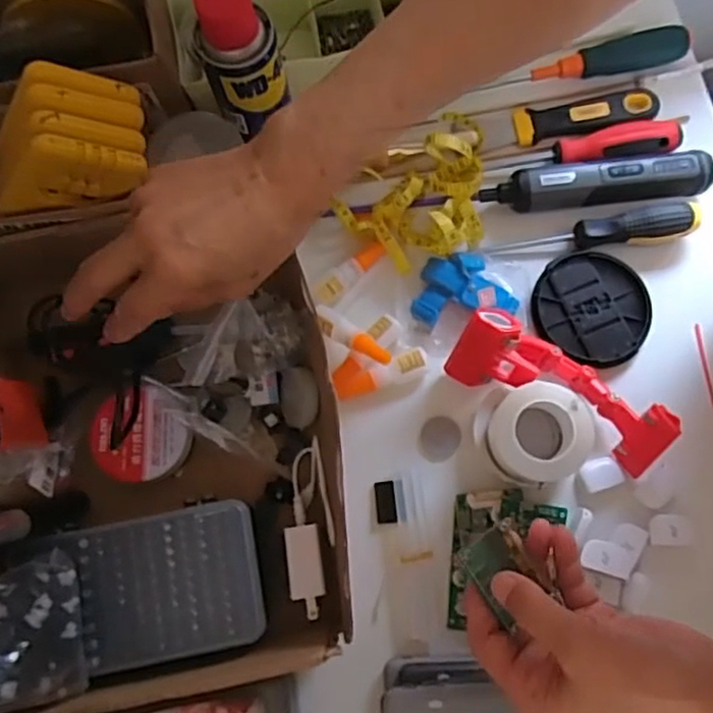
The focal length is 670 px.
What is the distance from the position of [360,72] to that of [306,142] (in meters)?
0.043

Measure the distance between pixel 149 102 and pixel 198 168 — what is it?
188 millimetres

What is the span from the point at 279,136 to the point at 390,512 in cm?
27.7

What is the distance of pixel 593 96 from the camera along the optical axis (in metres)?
0.551

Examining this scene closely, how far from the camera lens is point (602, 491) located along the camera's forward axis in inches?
18.85

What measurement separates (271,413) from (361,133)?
230mm

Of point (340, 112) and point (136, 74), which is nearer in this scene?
point (340, 112)

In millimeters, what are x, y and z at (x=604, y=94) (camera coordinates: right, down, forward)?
(208, -219, 550)

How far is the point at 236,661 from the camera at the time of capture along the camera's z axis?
418 mm

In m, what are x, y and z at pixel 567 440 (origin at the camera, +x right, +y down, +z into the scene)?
(0.139, 0.055, 0.436)

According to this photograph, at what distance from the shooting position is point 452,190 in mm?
502

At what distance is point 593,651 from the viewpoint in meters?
0.301

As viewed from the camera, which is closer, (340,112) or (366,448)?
(340,112)

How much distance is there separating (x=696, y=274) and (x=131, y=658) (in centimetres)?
48.5

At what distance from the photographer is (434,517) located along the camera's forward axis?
1.581 ft

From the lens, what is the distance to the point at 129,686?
417 millimetres

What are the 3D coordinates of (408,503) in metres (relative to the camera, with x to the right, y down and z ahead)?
(0.039, 0.107, 0.487)

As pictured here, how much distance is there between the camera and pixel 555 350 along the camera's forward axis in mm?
493

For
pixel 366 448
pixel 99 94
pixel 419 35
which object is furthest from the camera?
pixel 366 448

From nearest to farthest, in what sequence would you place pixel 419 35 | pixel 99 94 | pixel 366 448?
1. pixel 419 35
2. pixel 99 94
3. pixel 366 448

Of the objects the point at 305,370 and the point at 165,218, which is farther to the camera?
the point at 305,370

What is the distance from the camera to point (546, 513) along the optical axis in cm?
47.1

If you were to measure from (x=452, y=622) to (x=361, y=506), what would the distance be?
0.103 metres
